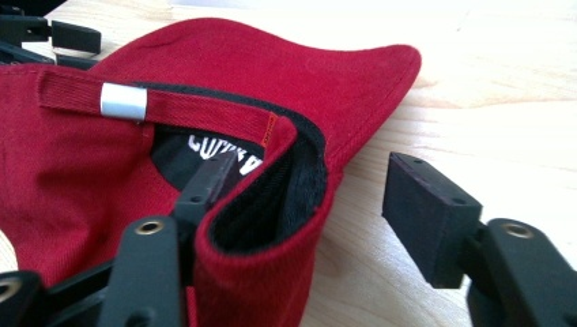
1. please estimate depth for the point at [411, 136]
Answer in a sentence.
From the lens, the point at [411, 136] is about 16.1 centimetres away.
2. does the small silver clasp near [123, 101] sit further than 38 centimetres away from the lens
Yes or no?
No.
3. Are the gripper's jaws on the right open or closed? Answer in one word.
Open
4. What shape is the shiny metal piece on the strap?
It is roughly rectangular.
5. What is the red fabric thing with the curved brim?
It is a red baseball cap.
6. Give me the direct distance from the small silver clasp near [123, 101] to the point at [542, 85]. Answer in a sentence.
A straight line from the small silver clasp near [123, 101] to the point at [542, 85] would be 22.7 centimetres long.
